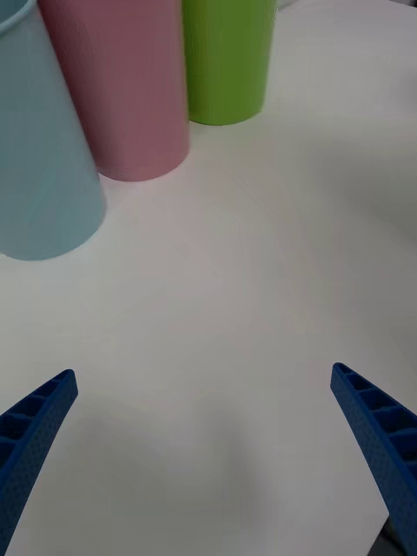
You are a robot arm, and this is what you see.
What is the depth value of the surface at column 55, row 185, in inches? 13.2 inches
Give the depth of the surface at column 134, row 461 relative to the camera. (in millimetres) 282 millimetres
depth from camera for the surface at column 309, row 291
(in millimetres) 363 millimetres
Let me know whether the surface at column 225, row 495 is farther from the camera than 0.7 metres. Nope
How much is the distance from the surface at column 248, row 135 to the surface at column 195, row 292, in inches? 10.9 inches
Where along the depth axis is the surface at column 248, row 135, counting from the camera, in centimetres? 50.8 centimetres
